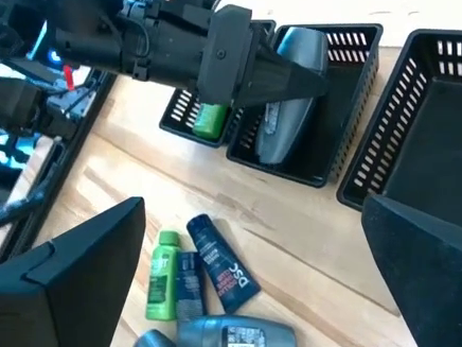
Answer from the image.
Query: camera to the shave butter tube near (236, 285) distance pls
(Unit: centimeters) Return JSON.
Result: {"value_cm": 34.8}
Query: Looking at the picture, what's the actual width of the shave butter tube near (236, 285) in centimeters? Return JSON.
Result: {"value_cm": 3.6}
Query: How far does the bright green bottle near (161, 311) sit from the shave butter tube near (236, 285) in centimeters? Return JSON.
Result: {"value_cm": 9.2}
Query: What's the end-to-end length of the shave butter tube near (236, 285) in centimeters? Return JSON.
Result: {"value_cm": 10.0}
